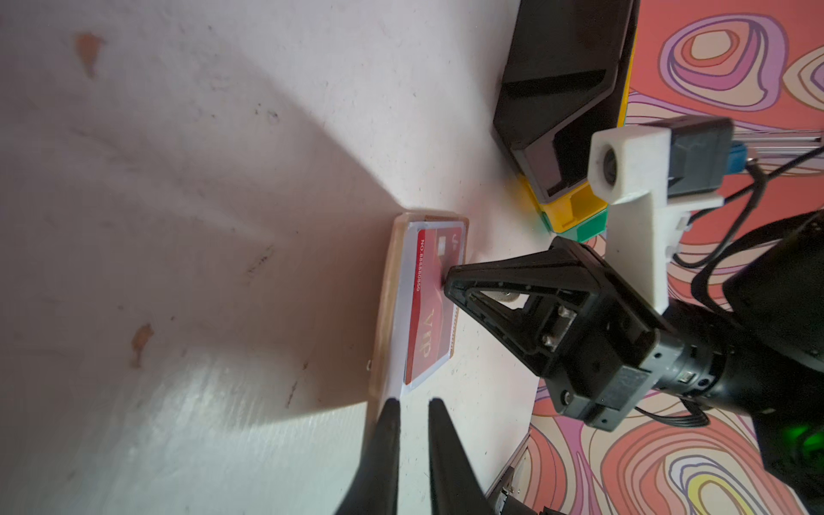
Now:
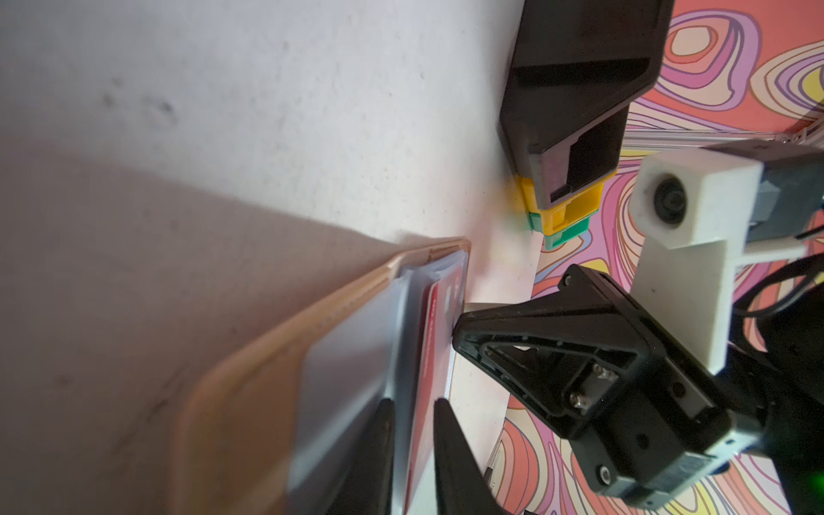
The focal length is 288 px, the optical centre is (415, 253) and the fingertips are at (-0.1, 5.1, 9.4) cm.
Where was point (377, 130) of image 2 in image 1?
[381, 129]
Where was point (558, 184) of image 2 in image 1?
[554, 181]
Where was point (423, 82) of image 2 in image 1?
[415, 99]
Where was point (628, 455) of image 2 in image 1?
[586, 381]
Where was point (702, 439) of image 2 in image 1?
[637, 356]
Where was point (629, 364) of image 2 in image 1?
[584, 302]
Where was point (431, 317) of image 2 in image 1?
[420, 251]
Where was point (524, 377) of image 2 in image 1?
[506, 324]
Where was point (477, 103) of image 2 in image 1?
[469, 112]
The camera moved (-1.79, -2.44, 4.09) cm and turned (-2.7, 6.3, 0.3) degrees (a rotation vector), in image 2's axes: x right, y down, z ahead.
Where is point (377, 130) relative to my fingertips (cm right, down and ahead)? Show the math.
Same point in image 1: (381, 129)
Lens distortion: small
Corrected for the turn = (381, 129) rotated by (2.7, -6.3, -0.3) degrees = (346, 110)
Shift in x = 346 - 377 = -31 px
Pixels from centre = 346 - 415 = -69 px
Depth = (focal length * move right - pixels from centre * move ahead) / shift = (288 * (-1.79) - (-69) * 4.09) / (-31) = (-515.52 - (-282.21)) / (-31) = -233.31 / (-31) = 7.5 cm
Right of the camera ≈ -1.0 cm
Down from the camera ≈ -3.0 cm
From the fingertips = (right, down, depth) - fingertips = (-1.0, -3.0, 7.5) - (-0.1, 5.1, 9.4) = (-0.9, -8.1, -1.9) cm
Would closing now pinch that exact spot? no
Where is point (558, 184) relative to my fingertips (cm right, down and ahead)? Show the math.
Same point in image 1: (554, 181)
Lens distortion: small
Corrected for the turn = (554, 181) rotated by (2.7, -6.3, -0.3) degrees = (518, 169)
Shift in x = 518 - 558 = -40 px
Pixels from centre = 518 - 415 = 103 px
Depth = (focal length * move right - pixels from centre * move ahead) / shift = (288 * (-1.79) - 103 * 4.09) / (-40) = (-515.52 - 421.27) / (-40) = -936.79 / (-40) = 23.4 cm
Right of the camera ≈ 11.7 cm
Down from the camera ≈ -5.2 cm
From the fingertips = (right, down, depth) - fingertips = (11.7, -5.2, 23.4) - (-0.1, 5.1, 9.4) = (11.8, -10.3, 14.0) cm
Would closing now pinch that exact spot? no
